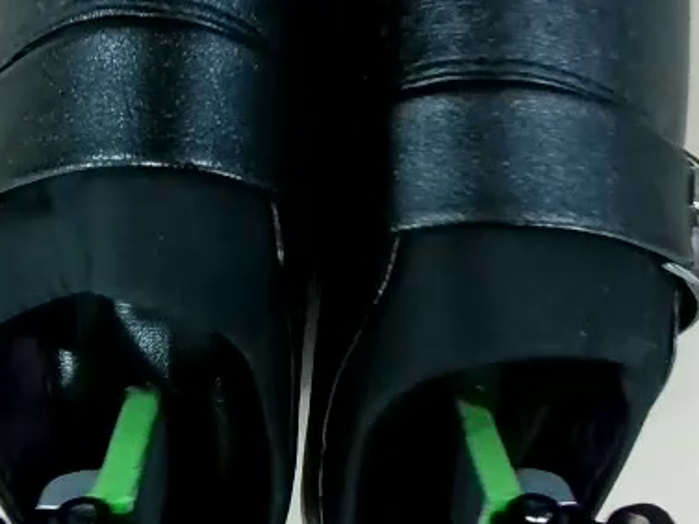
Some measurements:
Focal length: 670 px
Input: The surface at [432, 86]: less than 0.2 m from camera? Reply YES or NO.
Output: YES.
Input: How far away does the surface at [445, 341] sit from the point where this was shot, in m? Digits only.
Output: 0.108
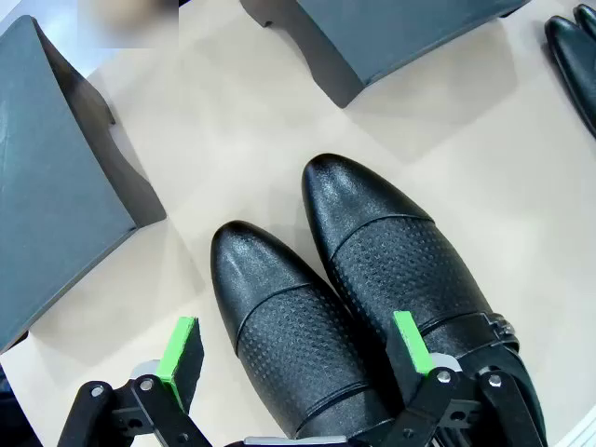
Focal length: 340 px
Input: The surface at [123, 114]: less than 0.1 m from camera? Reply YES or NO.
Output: NO.
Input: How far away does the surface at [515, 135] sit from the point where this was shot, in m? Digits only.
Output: 0.248
